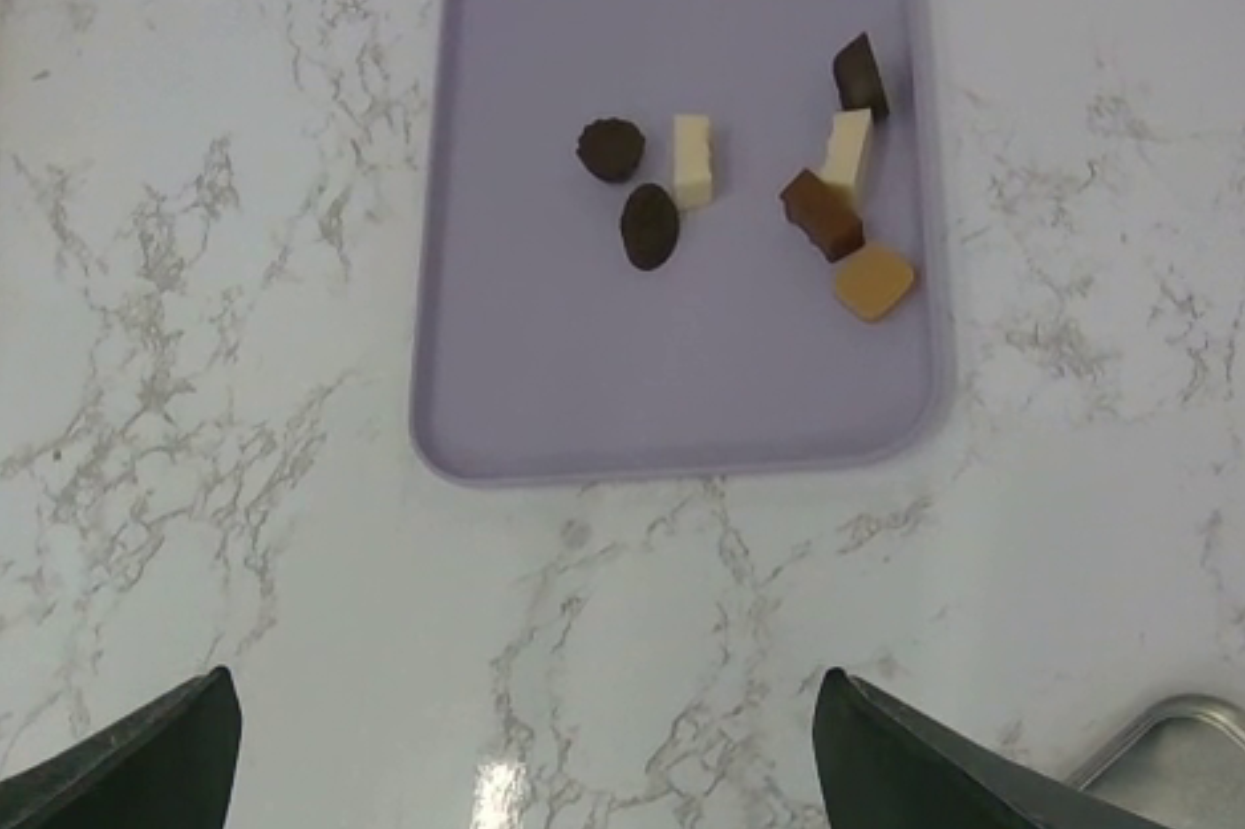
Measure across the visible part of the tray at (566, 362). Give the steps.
True size: about 22.9 cm
Edges: (428, 200), (935, 200)
Apparent size = 935 - 428 = 507 px
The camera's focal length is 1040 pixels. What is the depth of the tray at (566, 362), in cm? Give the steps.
Distance from the camera = focal length * true size / apparent size = 1040 * 22.9 / 507 = 47.0 cm
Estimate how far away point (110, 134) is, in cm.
58.0
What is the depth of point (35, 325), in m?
0.560
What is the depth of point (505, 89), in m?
0.504
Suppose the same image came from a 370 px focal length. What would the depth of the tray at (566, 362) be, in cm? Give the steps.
Distance from the camera = focal length * true size / apparent size = 370 * 22.9 / 507 = 16.7 cm
